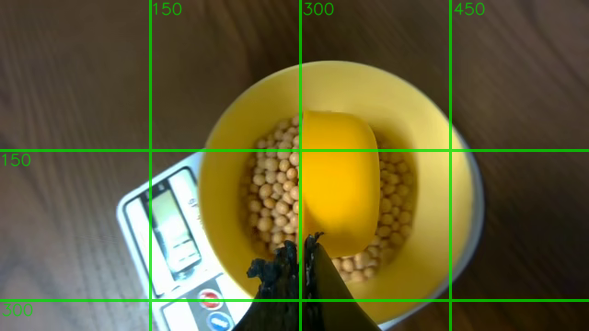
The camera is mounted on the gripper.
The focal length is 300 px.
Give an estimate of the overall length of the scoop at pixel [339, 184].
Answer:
5.7 centimeters
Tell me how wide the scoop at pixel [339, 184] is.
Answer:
3.0 centimeters
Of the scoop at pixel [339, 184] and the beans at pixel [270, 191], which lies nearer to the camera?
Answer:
The scoop
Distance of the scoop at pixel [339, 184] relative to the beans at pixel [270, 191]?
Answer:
6.5 centimeters
